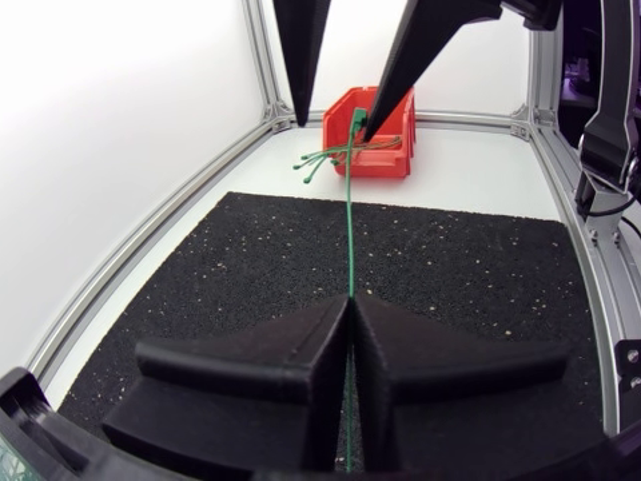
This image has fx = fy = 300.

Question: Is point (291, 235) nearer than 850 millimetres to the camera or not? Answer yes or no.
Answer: yes

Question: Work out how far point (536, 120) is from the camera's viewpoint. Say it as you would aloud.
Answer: five hundred twenty-seven millimetres

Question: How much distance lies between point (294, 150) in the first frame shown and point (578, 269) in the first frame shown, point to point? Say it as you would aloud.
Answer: six hundred twenty-nine millimetres

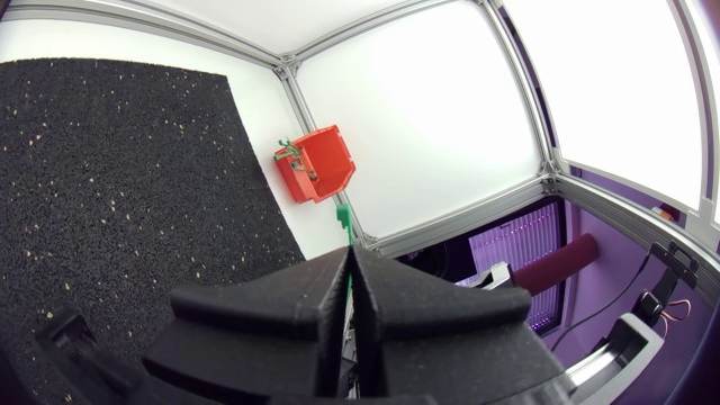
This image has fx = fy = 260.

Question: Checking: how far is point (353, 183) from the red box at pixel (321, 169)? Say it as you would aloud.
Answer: one hundred sixty-four millimetres

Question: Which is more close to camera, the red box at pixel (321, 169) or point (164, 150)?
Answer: point (164, 150)

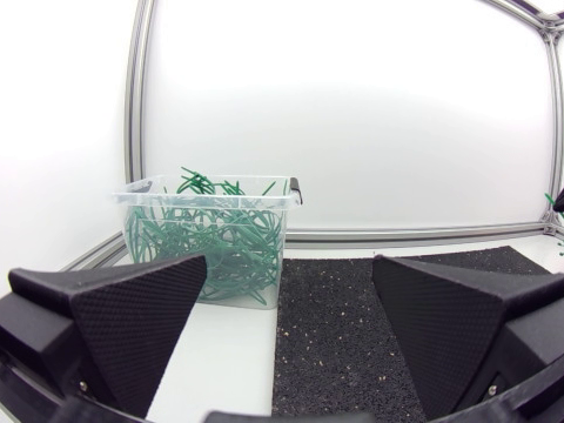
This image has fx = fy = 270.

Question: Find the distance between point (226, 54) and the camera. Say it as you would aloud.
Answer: five hundred forty-six millimetres

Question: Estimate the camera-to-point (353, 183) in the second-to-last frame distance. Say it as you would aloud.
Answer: eight hundred seventy-three millimetres

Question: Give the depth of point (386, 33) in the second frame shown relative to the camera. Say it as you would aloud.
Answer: seven hundred thirty millimetres

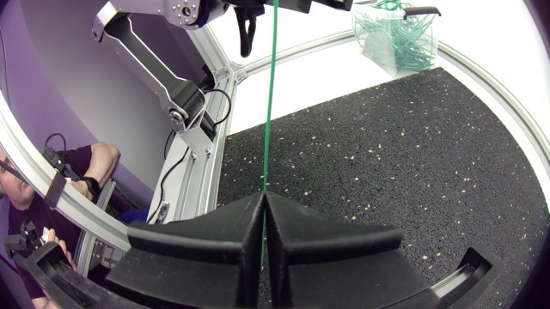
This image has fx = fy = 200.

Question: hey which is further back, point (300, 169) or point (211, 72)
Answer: point (211, 72)

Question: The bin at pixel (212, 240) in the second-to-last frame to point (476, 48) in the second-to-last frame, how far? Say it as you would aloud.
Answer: eight hundred thirty-seven millimetres

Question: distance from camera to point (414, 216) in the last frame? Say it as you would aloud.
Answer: one hundred eighty millimetres

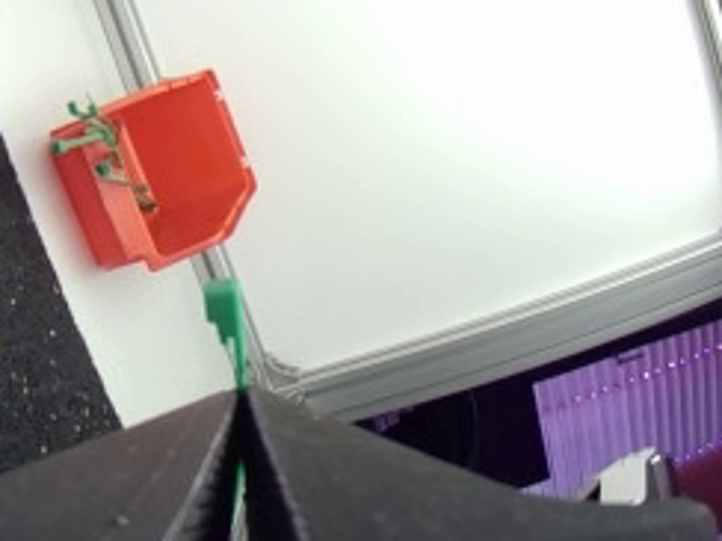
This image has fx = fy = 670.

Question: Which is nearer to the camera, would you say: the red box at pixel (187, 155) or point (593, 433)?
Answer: the red box at pixel (187, 155)

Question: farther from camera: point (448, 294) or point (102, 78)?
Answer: point (448, 294)

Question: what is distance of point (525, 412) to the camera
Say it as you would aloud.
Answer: two thousand sixty-nine millimetres

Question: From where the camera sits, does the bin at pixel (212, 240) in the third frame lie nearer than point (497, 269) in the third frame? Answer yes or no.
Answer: yes

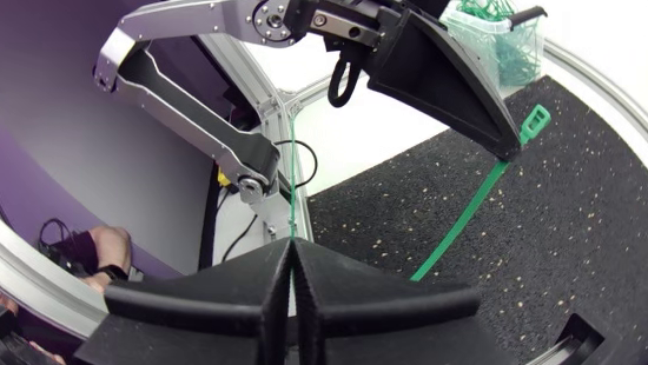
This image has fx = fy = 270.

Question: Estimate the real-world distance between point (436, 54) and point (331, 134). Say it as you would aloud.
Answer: four hundred eighty-nine millimetres

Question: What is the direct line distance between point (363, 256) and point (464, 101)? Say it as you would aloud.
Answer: two hundred ninety-seven millimetres

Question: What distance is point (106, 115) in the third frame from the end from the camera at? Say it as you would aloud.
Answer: one thousand eighty-nine millimetres

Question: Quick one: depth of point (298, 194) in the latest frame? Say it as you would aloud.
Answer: four hundred seventy-five millimetres

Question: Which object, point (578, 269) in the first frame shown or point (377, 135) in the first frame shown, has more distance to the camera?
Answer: point (377, 135) in the first frame shown

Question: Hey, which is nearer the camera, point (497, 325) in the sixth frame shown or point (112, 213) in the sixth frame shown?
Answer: point (497, 325) in the sixth frame shown

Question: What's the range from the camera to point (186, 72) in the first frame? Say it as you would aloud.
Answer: five hundred fifty millimetres

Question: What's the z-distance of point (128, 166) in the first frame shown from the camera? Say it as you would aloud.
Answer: four hundred eighty millimetres

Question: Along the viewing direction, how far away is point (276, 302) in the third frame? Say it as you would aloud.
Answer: three hundred eighty-one millimetres

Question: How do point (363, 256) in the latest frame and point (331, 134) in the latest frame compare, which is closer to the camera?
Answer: point (363, 256) in the latest frame

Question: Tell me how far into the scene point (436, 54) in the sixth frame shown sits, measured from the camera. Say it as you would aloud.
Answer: one hundred fifteen millimetres

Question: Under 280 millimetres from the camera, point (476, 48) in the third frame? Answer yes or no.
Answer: no

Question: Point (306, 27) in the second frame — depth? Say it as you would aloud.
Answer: six hundred forty-four millimetres

